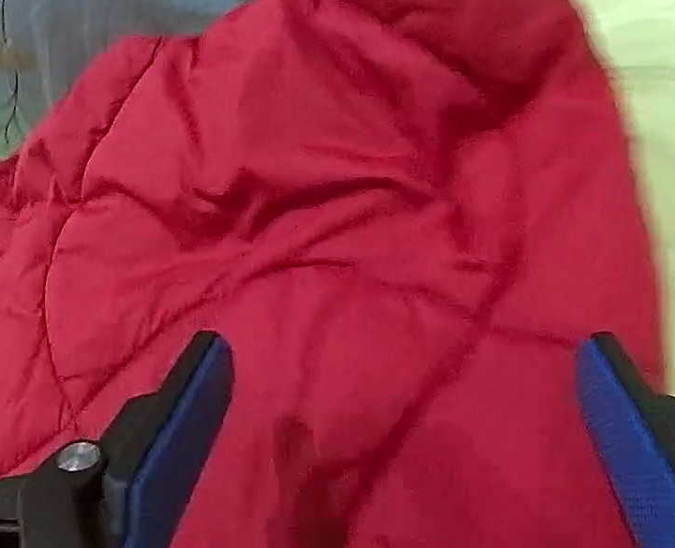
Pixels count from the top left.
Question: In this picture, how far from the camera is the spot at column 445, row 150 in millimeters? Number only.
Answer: 172

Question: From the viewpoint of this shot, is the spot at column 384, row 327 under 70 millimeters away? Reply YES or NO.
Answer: NO.

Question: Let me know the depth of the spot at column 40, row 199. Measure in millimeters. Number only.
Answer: 245

